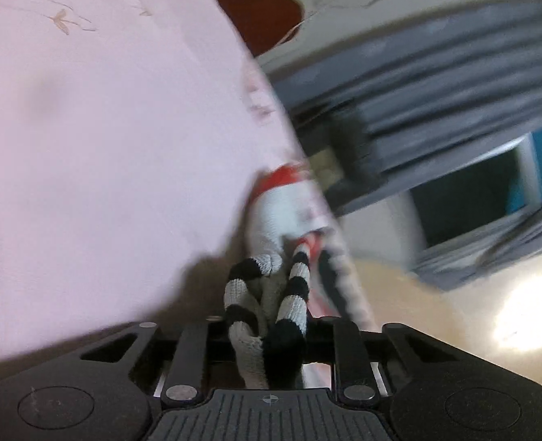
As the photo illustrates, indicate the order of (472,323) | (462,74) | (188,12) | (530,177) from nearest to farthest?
(188,12) → (462,74) → (530,177) → (472,323)

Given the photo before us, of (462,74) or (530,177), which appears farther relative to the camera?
(530,177)

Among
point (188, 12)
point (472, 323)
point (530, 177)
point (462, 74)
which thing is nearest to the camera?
point (188, 12)

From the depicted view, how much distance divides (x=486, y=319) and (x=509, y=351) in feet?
1.912

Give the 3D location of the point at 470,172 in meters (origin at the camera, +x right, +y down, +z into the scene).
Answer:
(1.189, -0.299, 1.521)

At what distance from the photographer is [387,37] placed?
47.29 inches

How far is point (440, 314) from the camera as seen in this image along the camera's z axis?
1778 millimetres

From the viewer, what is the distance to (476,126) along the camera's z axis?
4.211ft

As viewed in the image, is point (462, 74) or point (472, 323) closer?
point (462, 74)

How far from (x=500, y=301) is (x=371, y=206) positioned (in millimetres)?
1250

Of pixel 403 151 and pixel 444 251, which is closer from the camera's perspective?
pixel 403 151

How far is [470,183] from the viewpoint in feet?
5.086

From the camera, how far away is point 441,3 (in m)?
1.127

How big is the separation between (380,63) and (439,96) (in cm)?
35.3

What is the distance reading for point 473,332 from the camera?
179.2 cm

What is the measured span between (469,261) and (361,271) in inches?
29.27

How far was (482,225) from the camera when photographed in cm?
163.9

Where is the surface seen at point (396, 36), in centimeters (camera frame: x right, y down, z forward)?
(60.7, -89.9, 119.0)

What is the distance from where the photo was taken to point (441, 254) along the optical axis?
173.6cm

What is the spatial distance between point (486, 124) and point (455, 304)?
46.64 inches

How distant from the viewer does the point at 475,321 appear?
175.9 centimetres

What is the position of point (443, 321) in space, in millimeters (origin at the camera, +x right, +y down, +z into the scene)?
(1202, 693, 1795)

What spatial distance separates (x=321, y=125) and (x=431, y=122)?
587mm
